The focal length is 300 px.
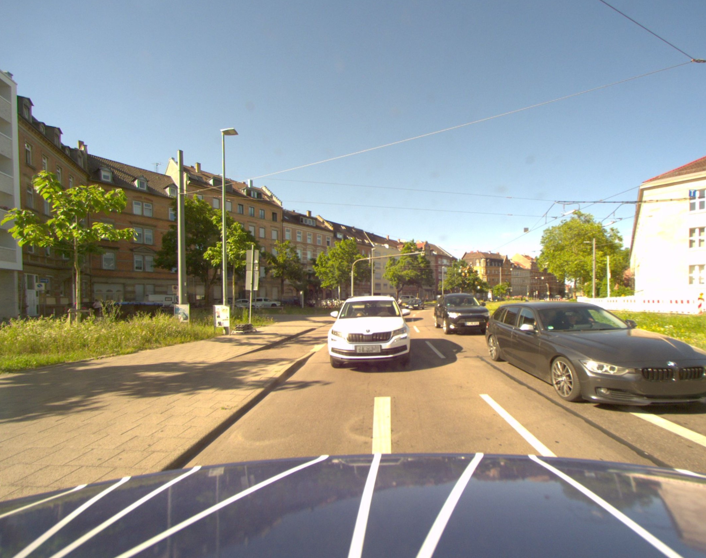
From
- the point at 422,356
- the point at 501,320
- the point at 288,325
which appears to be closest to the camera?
the point at 501,320

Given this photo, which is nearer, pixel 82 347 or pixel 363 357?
pixel 363 357

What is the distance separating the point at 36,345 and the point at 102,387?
4.96 metres

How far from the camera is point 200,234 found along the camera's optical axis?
3809 centimetres

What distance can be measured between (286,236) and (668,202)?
53.5 m

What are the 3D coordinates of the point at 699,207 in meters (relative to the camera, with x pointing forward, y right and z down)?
(26.05, 32.71, -6.70)

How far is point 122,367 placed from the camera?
7430mm

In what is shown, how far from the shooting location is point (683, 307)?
17069 millimetres

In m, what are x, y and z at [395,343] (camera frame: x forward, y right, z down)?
(6.20, 0.95, 1.37)

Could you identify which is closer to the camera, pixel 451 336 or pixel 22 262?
pixel 451 336

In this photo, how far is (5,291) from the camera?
85.2 ft

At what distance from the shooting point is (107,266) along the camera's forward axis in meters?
40.0

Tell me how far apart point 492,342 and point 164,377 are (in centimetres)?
722

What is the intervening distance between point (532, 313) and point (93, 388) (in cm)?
831

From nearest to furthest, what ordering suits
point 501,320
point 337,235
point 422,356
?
1. point 501,320
2. point 422,356
3. point 337,235

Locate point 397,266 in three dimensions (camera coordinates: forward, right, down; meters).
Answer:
(57.74, 9.05, -2.34)

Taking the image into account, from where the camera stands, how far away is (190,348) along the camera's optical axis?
395 inches

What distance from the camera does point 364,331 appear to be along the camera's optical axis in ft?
21.2

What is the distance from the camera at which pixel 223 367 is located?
25.1 ft

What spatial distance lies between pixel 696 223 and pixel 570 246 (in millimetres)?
29227

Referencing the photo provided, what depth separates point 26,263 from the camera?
26997 mm

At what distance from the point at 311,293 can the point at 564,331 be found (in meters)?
70.6

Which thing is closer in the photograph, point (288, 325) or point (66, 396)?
point (66, 396)
